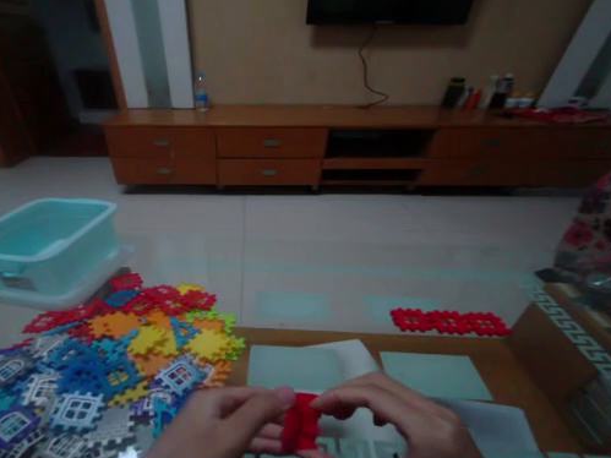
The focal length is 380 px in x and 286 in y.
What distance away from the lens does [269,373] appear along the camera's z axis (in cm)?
60.6

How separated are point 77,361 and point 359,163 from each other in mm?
1708

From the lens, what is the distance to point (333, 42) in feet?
6.114

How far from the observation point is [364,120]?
6.667 feet

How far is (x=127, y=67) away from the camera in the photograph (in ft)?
5.822

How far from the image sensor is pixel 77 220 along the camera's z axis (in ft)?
1.941

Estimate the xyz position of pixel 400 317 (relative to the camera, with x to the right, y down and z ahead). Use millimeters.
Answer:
(143, 182, 616)

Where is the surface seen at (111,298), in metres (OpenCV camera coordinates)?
(-0.327, 0.155, 0.587)

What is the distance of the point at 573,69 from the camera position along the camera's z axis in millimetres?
2050

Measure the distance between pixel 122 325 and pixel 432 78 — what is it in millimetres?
2184

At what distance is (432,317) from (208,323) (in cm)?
34.7

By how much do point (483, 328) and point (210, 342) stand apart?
0.405 m

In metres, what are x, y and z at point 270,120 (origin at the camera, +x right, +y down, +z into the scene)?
(-0.189, -0.715, 1.916)

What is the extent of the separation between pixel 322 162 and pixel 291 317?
3.511ft

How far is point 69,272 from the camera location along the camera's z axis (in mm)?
568

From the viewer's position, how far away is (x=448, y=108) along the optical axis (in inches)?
88.50

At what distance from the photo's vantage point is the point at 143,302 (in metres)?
0.575

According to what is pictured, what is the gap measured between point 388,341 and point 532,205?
163.1 cm
